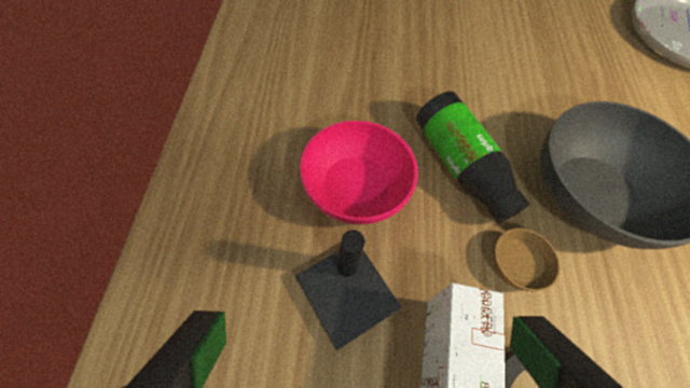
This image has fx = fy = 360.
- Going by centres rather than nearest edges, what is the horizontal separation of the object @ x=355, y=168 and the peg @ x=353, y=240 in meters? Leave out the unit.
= 0.08
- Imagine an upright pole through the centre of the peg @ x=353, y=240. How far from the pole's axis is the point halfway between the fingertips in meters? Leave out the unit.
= 0.06
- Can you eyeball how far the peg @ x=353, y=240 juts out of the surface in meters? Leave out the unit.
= 0.06
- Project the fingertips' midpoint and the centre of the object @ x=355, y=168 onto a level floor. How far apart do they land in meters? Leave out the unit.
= 0.14
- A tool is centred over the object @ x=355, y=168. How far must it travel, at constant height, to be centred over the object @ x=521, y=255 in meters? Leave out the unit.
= 0.15
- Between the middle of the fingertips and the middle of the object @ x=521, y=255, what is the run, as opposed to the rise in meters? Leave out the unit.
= 0.16
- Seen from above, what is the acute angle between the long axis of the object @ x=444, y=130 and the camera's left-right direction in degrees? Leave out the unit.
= 65
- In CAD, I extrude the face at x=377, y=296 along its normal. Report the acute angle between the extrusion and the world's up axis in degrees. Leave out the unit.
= 0
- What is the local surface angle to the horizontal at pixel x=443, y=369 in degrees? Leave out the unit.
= 88
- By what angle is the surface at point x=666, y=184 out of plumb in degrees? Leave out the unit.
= 41
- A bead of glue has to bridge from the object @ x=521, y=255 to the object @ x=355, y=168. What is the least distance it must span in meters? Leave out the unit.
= 0.08
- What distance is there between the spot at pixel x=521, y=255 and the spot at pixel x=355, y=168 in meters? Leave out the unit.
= 0.16
